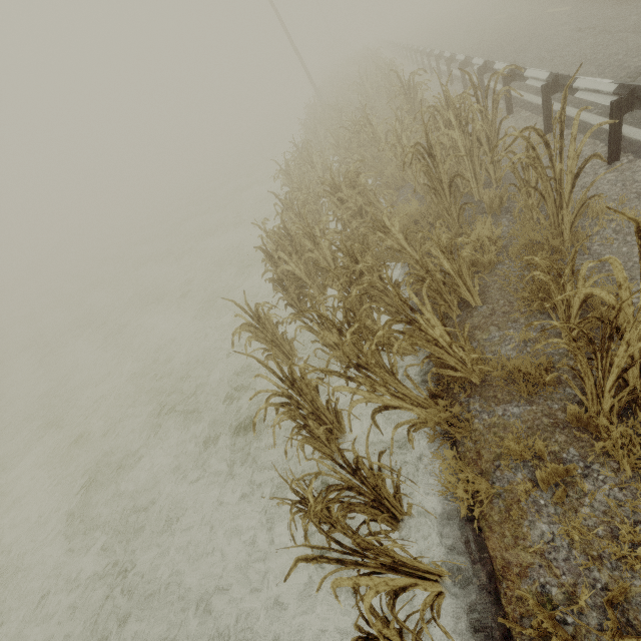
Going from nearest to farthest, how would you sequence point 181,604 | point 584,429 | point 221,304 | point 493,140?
point 584,429
point 181,604
point 493,140
point 221,304

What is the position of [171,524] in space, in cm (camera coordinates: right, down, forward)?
(-226, 309, 486)

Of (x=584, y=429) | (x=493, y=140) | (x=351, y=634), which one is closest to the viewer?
(x=584, y=429)

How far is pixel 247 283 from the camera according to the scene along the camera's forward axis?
32.3 feet

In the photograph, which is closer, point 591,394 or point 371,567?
point 371,567

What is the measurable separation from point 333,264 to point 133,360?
7.74 metres

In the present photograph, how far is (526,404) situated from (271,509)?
330 cm

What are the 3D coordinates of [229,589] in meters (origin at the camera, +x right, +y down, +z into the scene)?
(-1.06, 3.15, 3.76)

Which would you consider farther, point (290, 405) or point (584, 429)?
point (290, 405)

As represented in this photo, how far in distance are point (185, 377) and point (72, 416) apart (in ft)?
15.3

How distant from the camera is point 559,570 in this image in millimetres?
2268

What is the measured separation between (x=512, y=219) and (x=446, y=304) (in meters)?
2.92

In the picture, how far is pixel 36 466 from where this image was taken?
840 cm

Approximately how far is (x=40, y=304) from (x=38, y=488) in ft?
94.8

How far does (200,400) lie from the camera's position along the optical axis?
267 inches

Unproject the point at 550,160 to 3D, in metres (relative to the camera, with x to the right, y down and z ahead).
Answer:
(2.53, -1.76, 3.53)

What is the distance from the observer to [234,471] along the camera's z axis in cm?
496

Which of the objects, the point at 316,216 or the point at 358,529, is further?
the point at 316,216

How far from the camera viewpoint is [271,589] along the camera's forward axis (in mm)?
3531

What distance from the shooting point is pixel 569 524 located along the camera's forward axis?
94.2 inches

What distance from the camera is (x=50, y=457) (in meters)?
8.37

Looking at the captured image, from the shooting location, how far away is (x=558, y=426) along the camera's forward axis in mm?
2850
